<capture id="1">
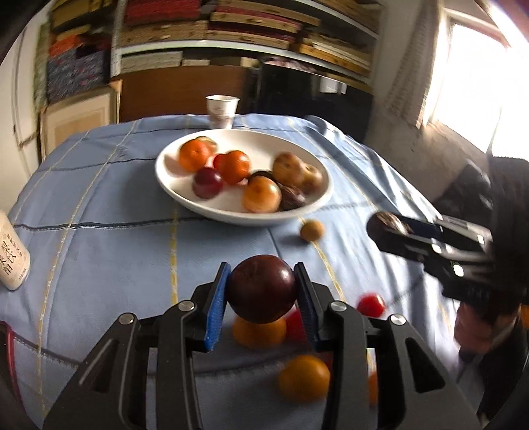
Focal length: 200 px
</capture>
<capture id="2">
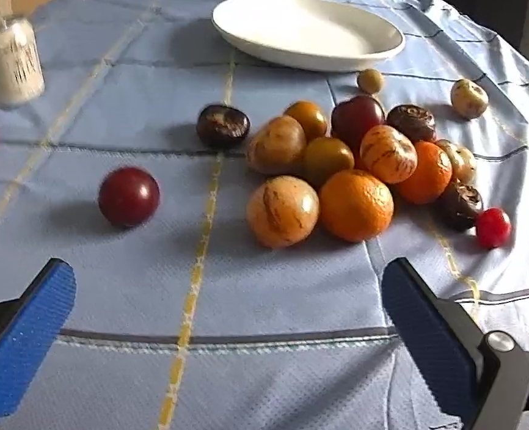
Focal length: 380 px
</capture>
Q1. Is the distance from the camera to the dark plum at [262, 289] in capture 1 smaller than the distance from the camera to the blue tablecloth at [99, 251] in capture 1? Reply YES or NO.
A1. YES

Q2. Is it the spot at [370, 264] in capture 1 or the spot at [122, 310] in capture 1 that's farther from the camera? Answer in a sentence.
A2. Ranking the spot at [370, 264] in capture 1 and the spot at [122, 310] in capture 1 by depth, the farther comes out as the spot at [370, 264] in capture 1.

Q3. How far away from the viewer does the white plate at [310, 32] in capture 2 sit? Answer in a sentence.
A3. The white plate at [310, 32] in capture 2 appears at a camera distance of 0.489 m.

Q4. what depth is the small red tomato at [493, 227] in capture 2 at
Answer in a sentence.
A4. In camera coordinates, the small red tomato at [493, 227] in capture 2 has a depth of 0.224 m.

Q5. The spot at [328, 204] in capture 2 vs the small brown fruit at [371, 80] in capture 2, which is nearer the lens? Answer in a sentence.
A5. When the spot at [328, 204] in capture 2 and the small brown fruit at [371, 80] in capture 2 are compared by distance to the camera, the closer is the spot at [328, 204] in capture 2.

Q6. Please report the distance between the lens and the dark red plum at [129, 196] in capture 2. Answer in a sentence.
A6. The dark red plum at [129, 196] in capture 2 appears at a camera distance of 0.217 m.

